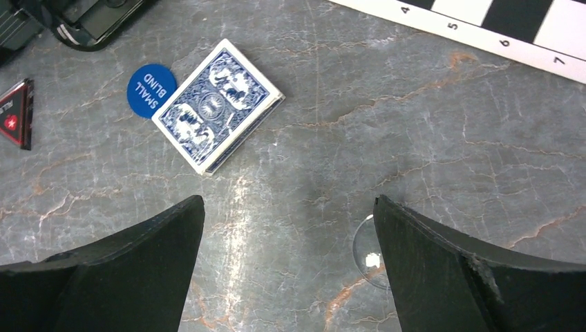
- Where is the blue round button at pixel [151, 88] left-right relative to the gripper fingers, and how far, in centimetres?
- 12.1 cm to the left
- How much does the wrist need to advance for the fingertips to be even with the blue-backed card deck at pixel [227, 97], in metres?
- approx. 0.107 m
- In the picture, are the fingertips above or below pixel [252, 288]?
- above
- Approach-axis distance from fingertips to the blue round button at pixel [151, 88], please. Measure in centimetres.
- approx. 13.7 cm
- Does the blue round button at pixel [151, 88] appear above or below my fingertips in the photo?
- above
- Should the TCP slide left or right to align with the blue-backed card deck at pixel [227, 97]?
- left
